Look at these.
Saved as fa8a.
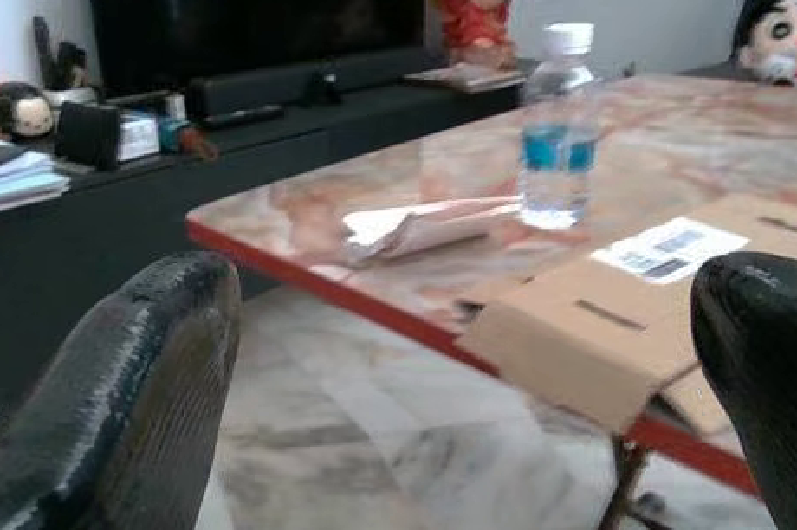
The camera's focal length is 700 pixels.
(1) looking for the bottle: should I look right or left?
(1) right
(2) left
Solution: 1
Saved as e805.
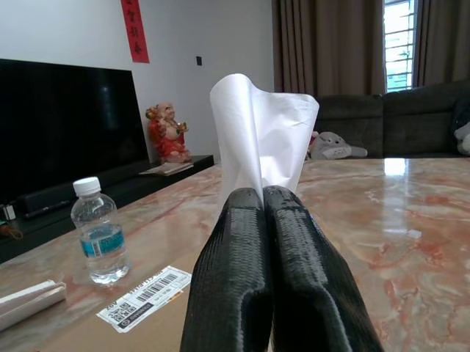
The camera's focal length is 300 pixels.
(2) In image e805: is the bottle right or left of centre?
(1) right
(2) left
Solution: 2
